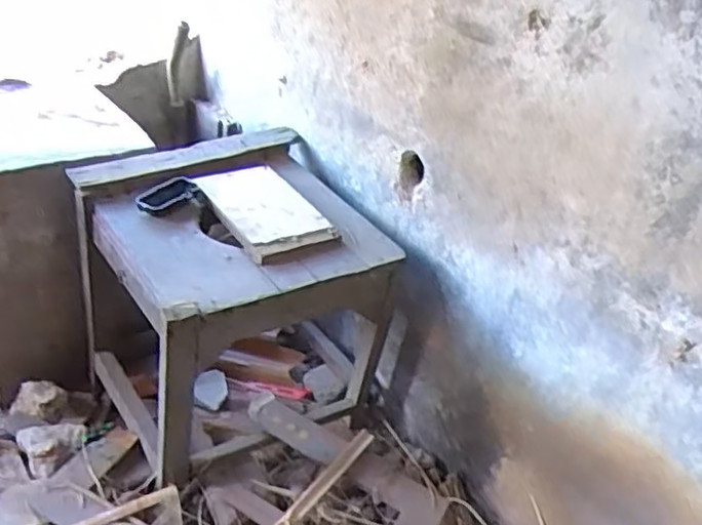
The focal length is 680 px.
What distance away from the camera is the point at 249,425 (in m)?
1.268

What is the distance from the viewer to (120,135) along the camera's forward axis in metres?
1.437

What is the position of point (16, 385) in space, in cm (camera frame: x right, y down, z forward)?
(-64.5, 23.7, 131.5)

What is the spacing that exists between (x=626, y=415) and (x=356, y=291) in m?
0.434

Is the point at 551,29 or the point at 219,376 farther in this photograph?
the point at 219,376

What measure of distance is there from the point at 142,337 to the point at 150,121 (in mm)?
627

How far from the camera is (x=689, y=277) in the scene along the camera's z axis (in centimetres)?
82.5

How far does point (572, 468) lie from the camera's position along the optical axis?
106.1 centimetres

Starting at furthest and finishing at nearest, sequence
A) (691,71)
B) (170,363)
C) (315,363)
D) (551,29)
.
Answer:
(315,363), (170,363), (551,29), (691,71)

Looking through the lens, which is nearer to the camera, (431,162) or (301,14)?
(431,162)

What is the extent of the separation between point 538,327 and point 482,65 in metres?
0.398

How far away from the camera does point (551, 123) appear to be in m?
0.935

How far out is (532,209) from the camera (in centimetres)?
99.2

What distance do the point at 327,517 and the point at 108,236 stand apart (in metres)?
0.593

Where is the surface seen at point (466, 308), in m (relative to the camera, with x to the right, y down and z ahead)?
(0.193, 0.076, 1.138)

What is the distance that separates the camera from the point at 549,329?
1019 millimetres

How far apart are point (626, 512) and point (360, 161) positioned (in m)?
0.723

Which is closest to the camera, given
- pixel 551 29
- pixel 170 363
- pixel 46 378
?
pixel 551 29

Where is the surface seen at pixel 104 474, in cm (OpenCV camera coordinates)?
(-42.0, 36.0, 115.8)

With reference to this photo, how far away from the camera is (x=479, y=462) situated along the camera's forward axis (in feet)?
4.035

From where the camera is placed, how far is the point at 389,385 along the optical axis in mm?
1377

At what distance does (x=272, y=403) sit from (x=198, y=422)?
14.4cm

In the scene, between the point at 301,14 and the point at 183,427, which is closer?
the point at 183,427
